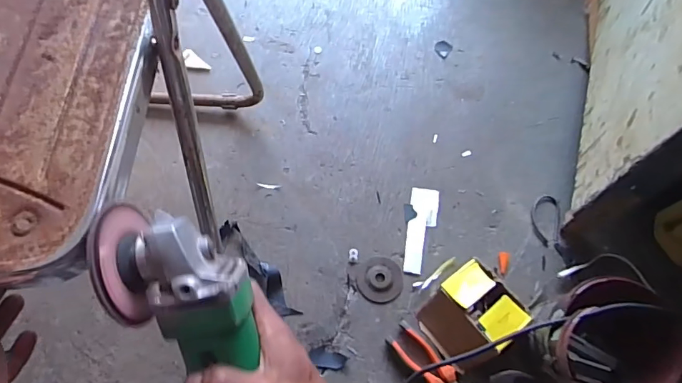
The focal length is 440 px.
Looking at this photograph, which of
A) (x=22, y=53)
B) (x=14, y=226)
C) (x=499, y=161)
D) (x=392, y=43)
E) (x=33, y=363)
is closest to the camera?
(x=14, y=226)

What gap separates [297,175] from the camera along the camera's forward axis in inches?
30.92

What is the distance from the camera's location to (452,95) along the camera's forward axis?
2.869 feet

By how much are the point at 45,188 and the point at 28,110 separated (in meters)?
0.081

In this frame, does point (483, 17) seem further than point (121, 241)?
Yes

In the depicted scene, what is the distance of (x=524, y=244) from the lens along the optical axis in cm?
75.9

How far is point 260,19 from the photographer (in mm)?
934

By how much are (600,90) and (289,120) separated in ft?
1.737

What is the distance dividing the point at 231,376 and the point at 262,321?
2.38 inches

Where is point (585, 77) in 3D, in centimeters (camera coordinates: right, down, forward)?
(45.1, -21.1, 85.4)

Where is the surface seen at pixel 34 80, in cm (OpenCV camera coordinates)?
(-26.8, -9.7, 36.4)

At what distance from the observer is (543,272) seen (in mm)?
742

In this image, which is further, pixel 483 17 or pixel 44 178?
pixel 483 17

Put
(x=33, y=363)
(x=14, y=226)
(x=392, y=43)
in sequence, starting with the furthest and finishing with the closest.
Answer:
(x=392, y=43)
(x=33, y=363)
(x=14, y=226)

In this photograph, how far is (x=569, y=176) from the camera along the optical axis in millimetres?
787

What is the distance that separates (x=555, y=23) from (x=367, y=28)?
1.265 feet

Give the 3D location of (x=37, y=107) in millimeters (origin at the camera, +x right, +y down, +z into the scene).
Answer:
(-258, -71, 354)

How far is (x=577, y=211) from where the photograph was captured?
0.705 meters

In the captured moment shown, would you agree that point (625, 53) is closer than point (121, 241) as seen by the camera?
No

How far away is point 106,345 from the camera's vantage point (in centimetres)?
66.7

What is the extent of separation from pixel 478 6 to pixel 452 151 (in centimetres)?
35.4

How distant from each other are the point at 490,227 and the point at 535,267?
0.093 m

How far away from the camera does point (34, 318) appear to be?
676 millimetres
